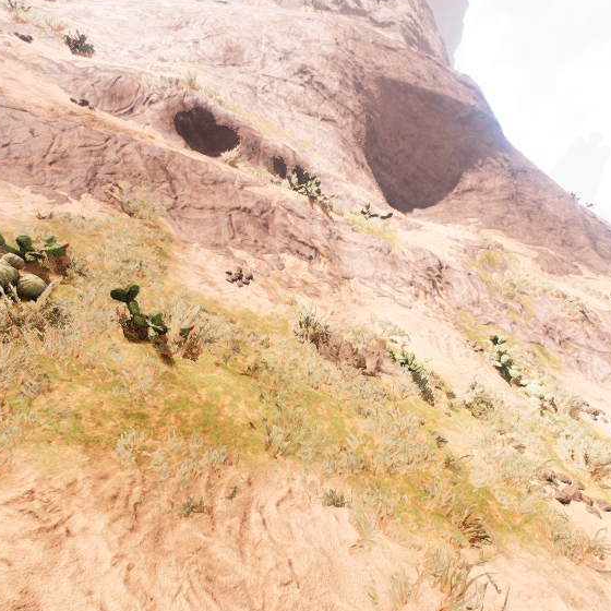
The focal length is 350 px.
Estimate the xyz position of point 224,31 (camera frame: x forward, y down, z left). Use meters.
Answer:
(13.10, -9.87, 2.95)

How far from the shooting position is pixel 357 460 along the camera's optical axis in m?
2.73

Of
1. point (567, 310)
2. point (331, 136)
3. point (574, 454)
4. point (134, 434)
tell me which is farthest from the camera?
point (331, 136)

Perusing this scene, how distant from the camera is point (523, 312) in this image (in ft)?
29.6

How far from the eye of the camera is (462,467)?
323 centimetres

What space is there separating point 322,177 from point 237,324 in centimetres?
736

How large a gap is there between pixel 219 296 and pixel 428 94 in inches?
636

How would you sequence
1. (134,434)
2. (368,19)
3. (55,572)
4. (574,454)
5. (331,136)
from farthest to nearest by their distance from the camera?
1. (368,19)
2. (331,136)
3. (574,454)
4. (134,434)
5. (55,572)

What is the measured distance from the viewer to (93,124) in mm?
6667

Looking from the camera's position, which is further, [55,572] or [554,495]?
[554,495]

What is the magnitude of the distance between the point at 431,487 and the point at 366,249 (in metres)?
5.55

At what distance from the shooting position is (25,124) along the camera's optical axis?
5.99 meters

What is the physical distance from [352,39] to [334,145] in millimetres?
6819

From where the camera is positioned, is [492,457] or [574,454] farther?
[574,454]

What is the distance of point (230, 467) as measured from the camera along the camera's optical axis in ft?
7.38

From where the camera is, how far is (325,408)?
336cm

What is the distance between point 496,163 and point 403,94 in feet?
18.4

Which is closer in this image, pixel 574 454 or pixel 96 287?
pixel 96 287

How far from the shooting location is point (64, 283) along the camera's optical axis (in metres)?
3.68

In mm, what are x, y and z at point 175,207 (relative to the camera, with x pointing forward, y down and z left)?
(6134, -1675, 2267)

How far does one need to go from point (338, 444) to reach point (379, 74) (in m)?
16.7

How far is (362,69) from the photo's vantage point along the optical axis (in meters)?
15.0

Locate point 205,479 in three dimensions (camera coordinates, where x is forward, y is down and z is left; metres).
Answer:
(2.07, 1.07, 0.61)
